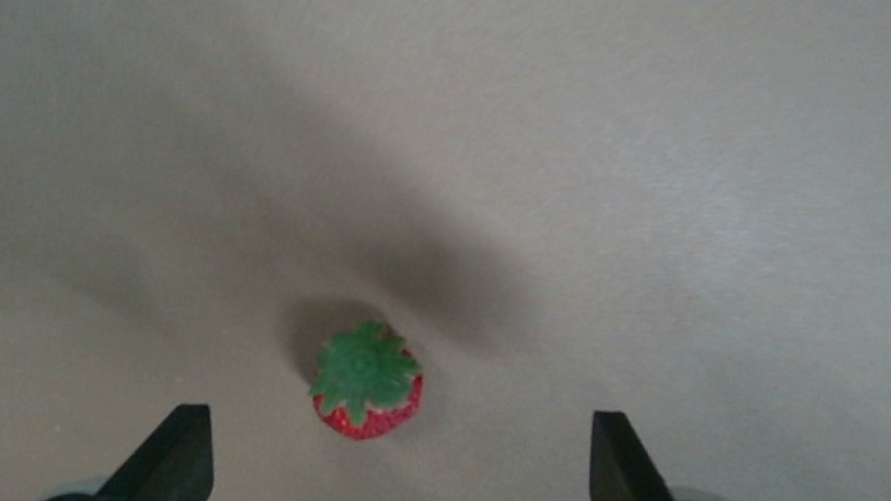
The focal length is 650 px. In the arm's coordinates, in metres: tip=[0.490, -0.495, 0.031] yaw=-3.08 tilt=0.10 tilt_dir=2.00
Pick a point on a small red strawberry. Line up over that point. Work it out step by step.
Small red strawberry: at (365, 391)
Where the gripper would land: (404, 409)
Error right in the image ≈ -0.011 m
Error up in the image ≈ 0.007 m
Image right, in the arm's axes = (cos(yaw), sin(yaw)) = (cos(-3.08), sin(-3.08)) = (-0.998, -0.062)
Image up, in the arm's axes = (-sin(yaw), cos(yaw)) = (0.062, -0.998)
Move = error right * image right + error up * image up = -0.011 * (-0.998, -0.062) + 0.007 * (0.062, -0.998) = (0.011, -0.006) m
New position = tip + move = (0.490, -0.495) + (0.011, -0.006) = (0.501, -0.501) m
Length of the move = sqrt(0.011^2 + (-0.006)^2) = 0.013 m
Already lined up (within 0.02 m)? 0.013 < 0.02, so yes
